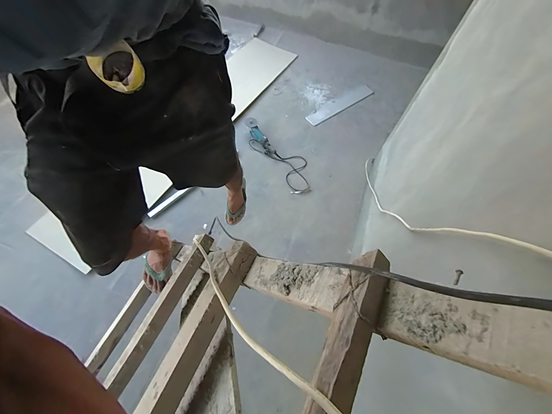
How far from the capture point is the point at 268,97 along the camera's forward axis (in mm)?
2252

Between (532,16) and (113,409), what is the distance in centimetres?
107.2

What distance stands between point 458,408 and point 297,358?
34.65 inches

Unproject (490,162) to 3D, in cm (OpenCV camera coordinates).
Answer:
(47.2, -9.9, 56.7)

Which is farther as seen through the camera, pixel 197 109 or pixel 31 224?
pixel 31 224

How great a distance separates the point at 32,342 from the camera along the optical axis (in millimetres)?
191

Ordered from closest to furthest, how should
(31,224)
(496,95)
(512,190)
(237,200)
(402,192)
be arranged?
(512,190) → (496,95) → (402,192) → (237,200) → (31,224)

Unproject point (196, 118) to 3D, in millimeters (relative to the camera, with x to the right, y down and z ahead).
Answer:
(-163, -180, 524)

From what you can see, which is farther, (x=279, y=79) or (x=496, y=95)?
(x=279, y=79)

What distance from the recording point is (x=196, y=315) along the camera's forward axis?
0.509 metres

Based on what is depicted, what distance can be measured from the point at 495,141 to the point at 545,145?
0.147 metres

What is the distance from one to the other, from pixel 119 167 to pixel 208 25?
0.925 feet

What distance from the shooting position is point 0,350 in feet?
0.575

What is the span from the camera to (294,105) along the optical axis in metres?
2.221

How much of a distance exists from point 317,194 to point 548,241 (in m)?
1.371

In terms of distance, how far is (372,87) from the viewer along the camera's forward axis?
2.418 m

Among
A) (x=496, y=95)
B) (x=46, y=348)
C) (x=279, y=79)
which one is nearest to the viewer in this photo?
(x=46, y=348)

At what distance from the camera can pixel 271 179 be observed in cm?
180.3

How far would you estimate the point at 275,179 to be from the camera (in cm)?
180.6

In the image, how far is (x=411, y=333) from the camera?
26.4 cm

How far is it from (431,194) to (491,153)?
0.905ft

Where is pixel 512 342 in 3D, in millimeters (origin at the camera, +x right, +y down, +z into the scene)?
(191, 109, 207)

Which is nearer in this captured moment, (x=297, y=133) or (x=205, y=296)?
(x=205, y=296)
